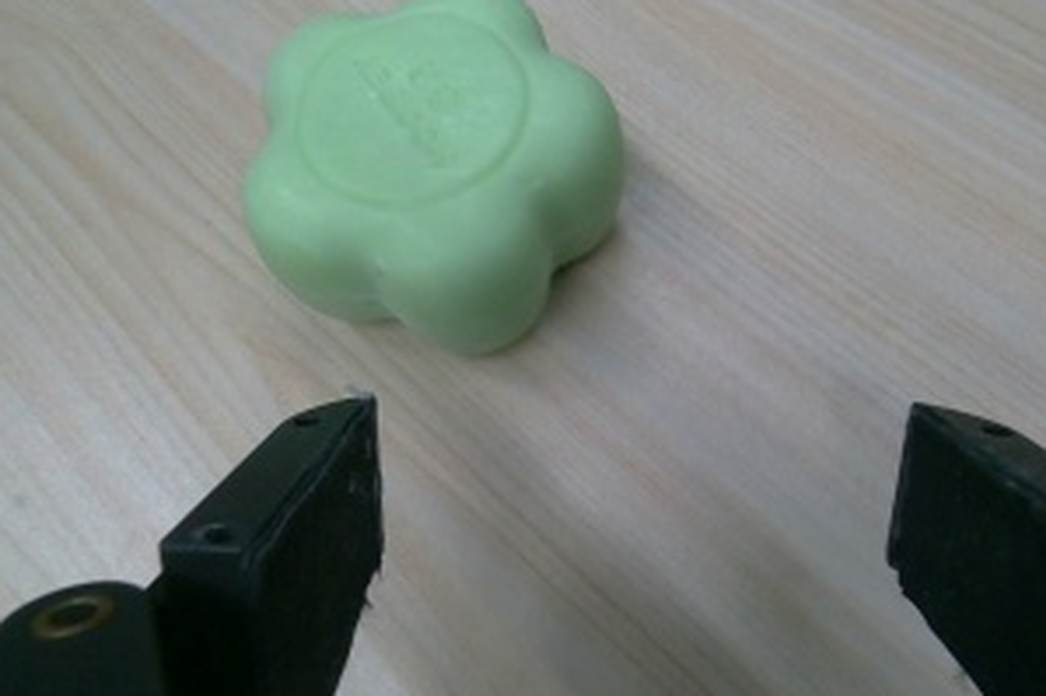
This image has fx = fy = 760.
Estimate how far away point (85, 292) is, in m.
0.158
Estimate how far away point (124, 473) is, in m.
0.145
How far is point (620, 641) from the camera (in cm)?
12.9
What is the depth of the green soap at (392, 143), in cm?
12.9
